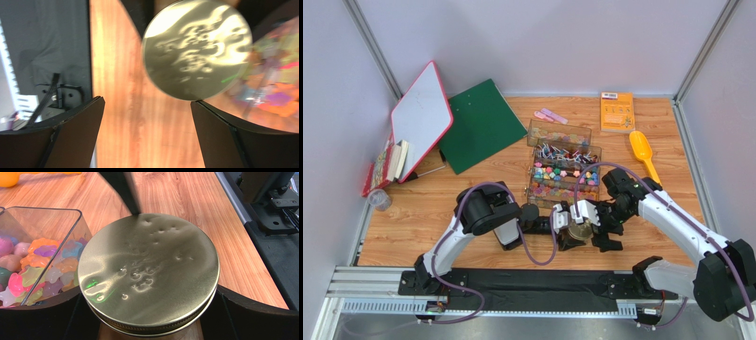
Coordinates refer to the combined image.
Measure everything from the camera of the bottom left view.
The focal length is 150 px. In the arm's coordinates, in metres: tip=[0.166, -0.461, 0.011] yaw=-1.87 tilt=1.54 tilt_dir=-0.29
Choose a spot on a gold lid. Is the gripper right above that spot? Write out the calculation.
Gold lid: pixel (147, 273)
Where the gripper would land: (150, 276)
Gap right in the picture ≈ 0.004 m
Gap up in the picture ≈ -0.034 m
Picture right, in the arm's axes = (cos(yaw), sin(yaw)) = (cos(-1.87), sin(-1.87)) = (-0.295, -0.956)
Picture up, in the arm's axes = (-sin(yaw), cos(yaw)) = (0.956, -0.295)
Move = gap right × picture right + gap up × picture up = 0.004 × (-0.295, -0.956) + (-0.034) × (0.956, -0.295) = (-0.034, 0.006) m
Target = tip + move = (0.166, -0.461) + (-0.034, 0.006) = (0.132, -0.455) m
Length of the move = √((-0.034)² + 0.006²) = 0.035 m
Lined up (within 0.02 m)? 0.035 ≥ 0.02, so no
